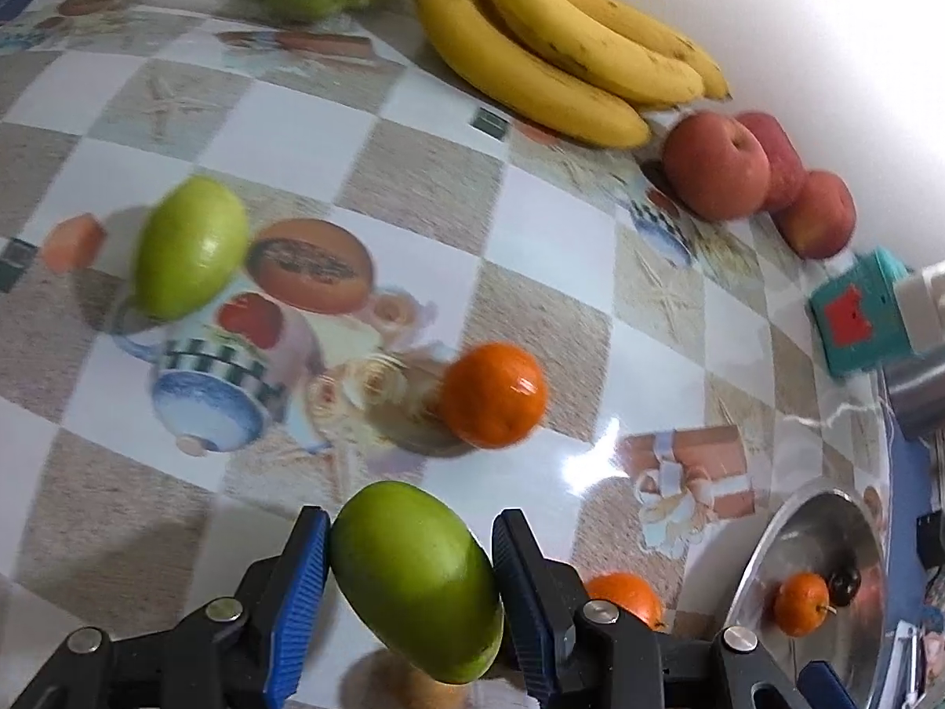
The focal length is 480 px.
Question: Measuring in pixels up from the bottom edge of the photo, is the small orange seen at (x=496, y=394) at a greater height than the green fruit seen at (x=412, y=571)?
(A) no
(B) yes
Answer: B

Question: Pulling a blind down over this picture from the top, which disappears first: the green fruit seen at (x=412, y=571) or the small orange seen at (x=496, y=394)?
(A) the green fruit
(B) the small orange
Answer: B

